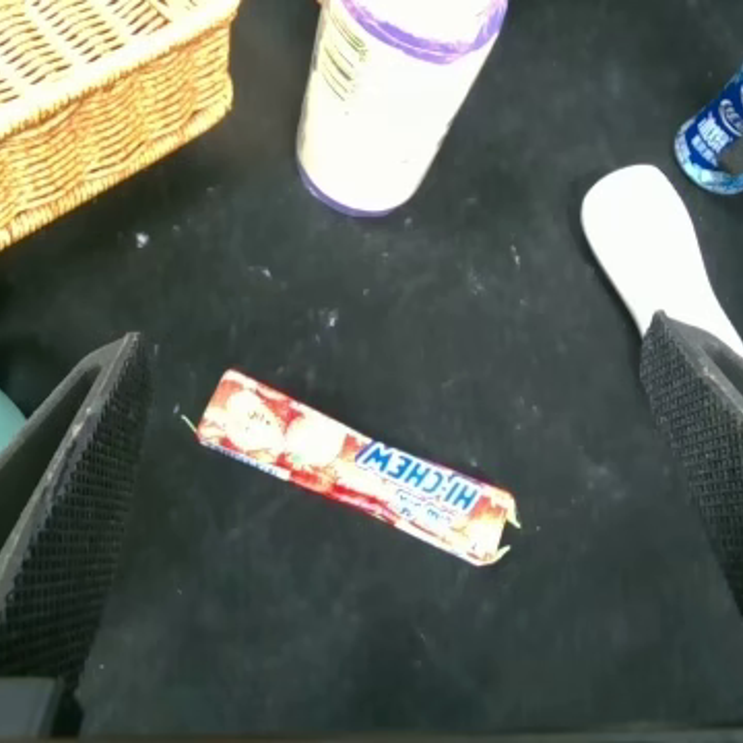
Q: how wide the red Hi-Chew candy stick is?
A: 2.7 cm
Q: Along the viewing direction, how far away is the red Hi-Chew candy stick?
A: 25.8 cm
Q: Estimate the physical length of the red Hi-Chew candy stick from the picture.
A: 12.4 cm
